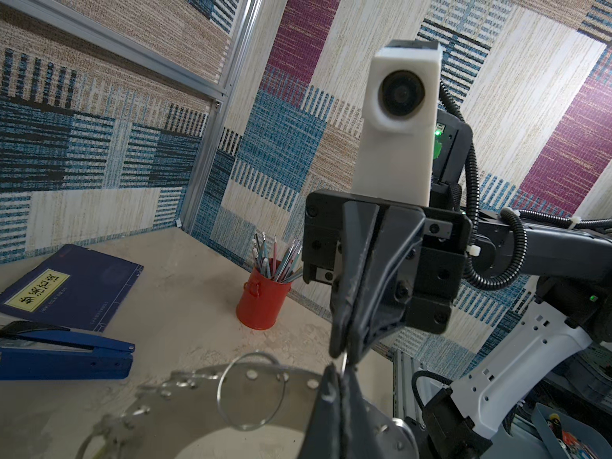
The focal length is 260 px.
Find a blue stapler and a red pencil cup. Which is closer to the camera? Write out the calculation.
Blue stapler: pixel (34, 351), depth ≈ 31.3 cm
Red pencil cup: pixel (260, 304), depth ≈ 54.6 cm
Comparison: 31.3 < 54.6
Closer to the camera: blue stapler
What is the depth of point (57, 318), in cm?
37.9
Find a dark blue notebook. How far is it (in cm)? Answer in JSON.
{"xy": [75, 288], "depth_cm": 43.4}
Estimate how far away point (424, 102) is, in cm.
12.9
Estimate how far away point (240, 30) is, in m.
0.680
